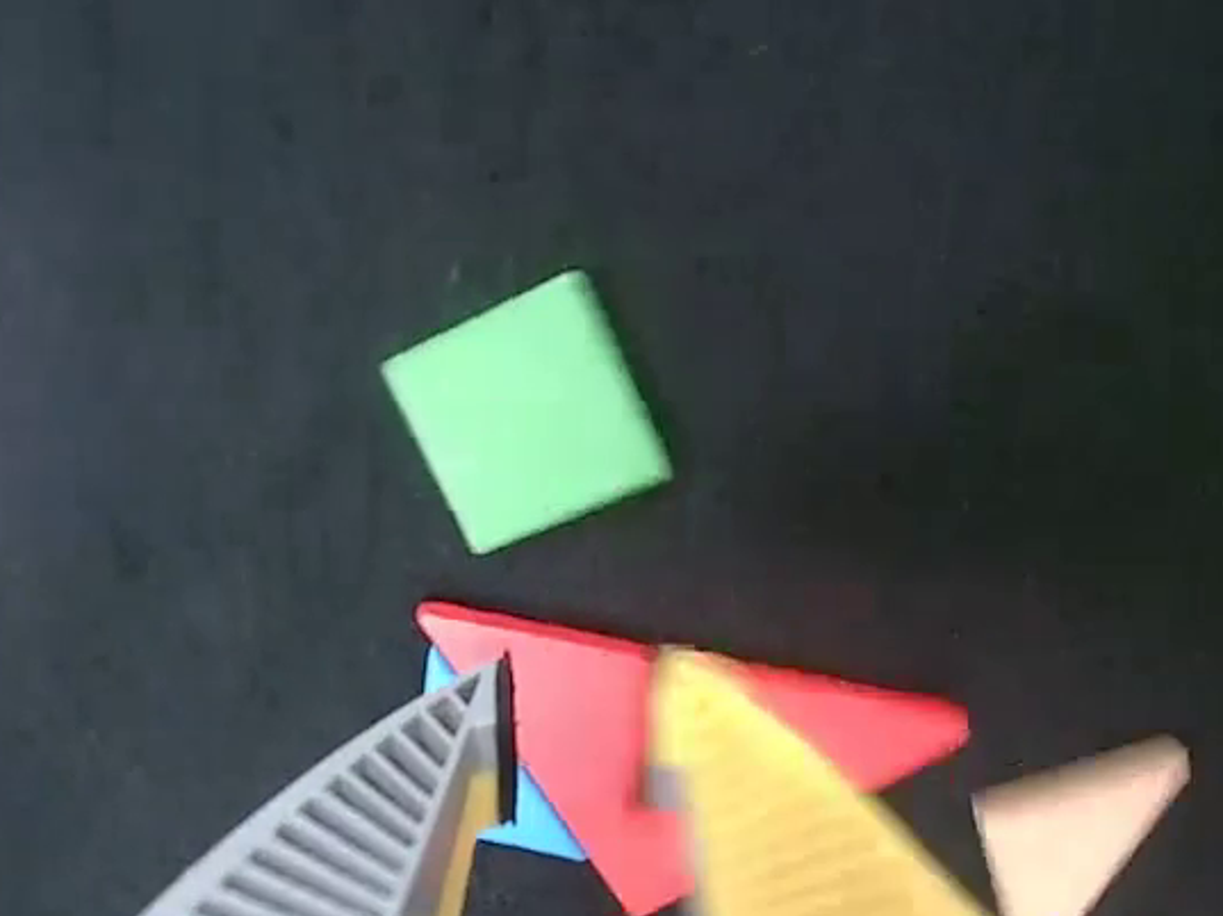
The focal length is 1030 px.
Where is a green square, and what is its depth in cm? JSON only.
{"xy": [522, 411], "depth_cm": 16.8}
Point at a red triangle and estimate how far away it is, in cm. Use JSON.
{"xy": [859, 725], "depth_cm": 17.7}
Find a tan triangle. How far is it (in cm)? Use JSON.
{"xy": [1076, 823], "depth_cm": 18.3}
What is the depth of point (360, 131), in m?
0.17
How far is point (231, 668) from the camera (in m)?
0.19
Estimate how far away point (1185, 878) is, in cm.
18.4
